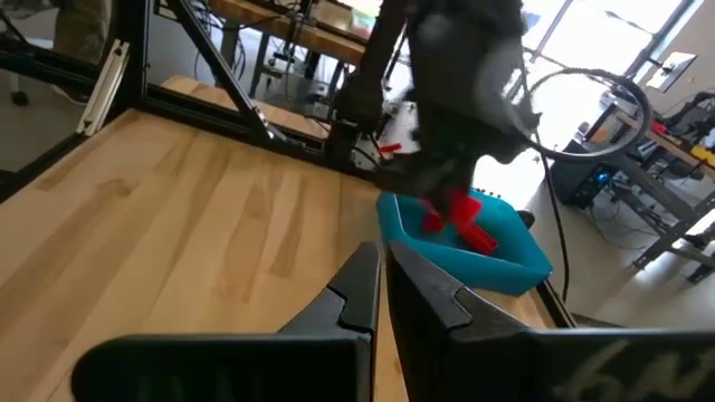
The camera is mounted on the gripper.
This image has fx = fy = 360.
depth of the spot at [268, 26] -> Roughly 1479 mm.
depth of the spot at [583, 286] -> Roughly 2243 mm.
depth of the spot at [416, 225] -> Roughly 628 mm.
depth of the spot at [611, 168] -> Roughly 3006 mm.
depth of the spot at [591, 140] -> Roughly 3451 mm.
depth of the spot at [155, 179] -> Roughly 492 mm.
